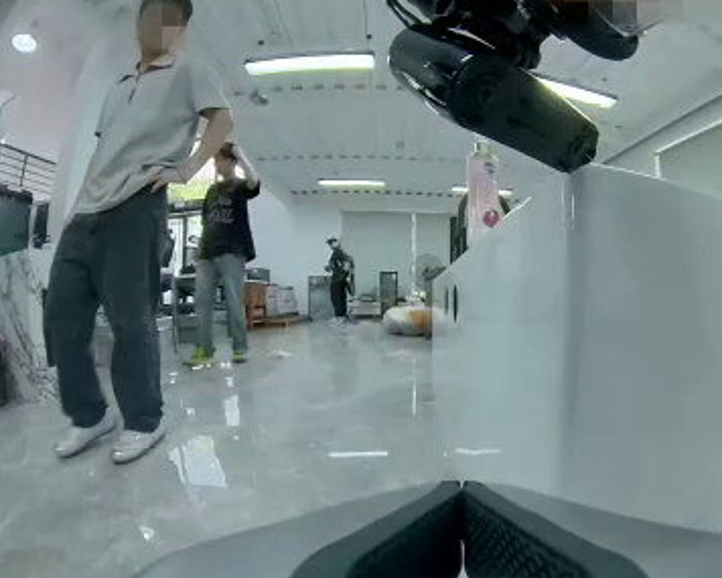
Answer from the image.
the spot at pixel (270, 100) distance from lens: 3.64 m
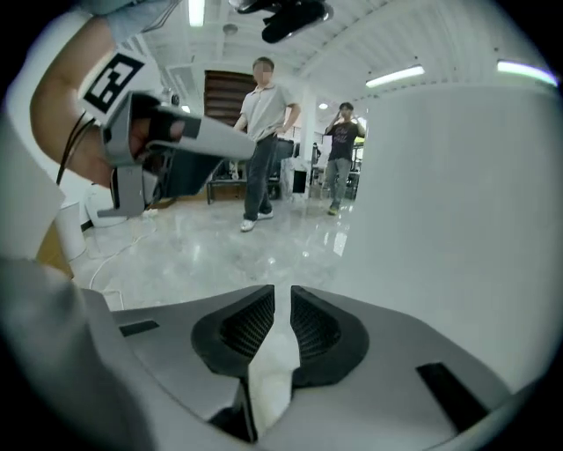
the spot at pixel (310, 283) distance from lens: 0.64 m
